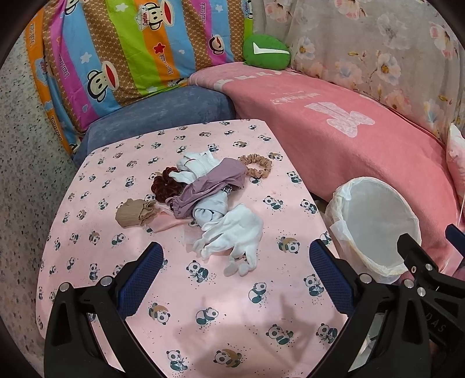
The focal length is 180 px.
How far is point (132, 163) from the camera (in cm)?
42.8
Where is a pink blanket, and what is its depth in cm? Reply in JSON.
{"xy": [336, 135], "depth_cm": 43.2}
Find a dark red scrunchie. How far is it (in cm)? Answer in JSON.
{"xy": [165, 187], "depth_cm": 32.2}
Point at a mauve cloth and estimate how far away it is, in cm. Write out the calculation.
Pixel: (231, 171)
Opposite edges: (172, 210), (245, 165)
Apparent span = sqrt((245 - 172)**2 + (210 - 165)**2) = 86 px
Real span ~ 14.9 cm
Depth = focal length * real span / apparent span = 180 * 14.9 / 86 = 31.2 cm
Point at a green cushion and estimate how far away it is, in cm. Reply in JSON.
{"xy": [259, 46], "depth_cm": 95.7}
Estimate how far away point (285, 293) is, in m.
0.218
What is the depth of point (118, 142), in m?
0.527
